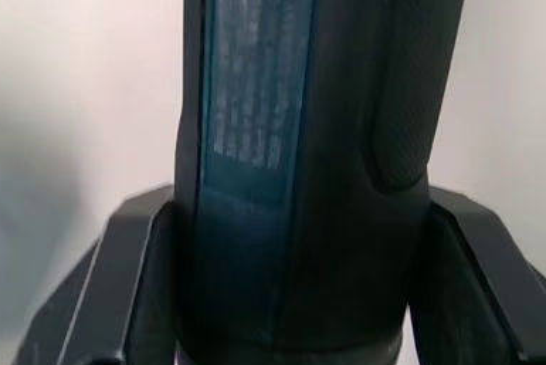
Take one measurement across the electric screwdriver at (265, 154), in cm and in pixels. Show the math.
True size ≈ 3.3 cm
Endpoints: (177, 151), (427, 160)
Size in the image = √((427 − 177)² + (160 − 151)²) = 250 px
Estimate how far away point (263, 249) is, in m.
0.071
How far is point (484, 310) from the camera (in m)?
0.064
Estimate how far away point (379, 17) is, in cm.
6.1
